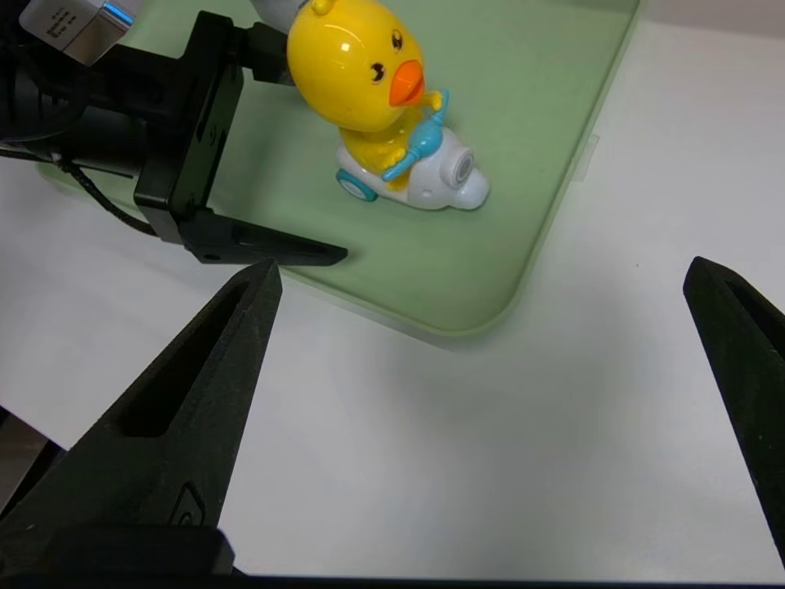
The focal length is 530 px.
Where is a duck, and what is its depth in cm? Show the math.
Location: (352, 47)
Opposite edges: (316, 113), (411, 32)
Span in the image = √((411 − 316)² + (113 − 32)²) = 125 px
Real span ≈ 5.4 cm
Distance from the camera = focal length × real span ÷ span in the image = 530 × 5.4 ÷ 125 = 22.9 cm
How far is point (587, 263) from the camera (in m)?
0.271
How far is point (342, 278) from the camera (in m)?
0.300
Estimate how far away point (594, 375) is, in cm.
25.1
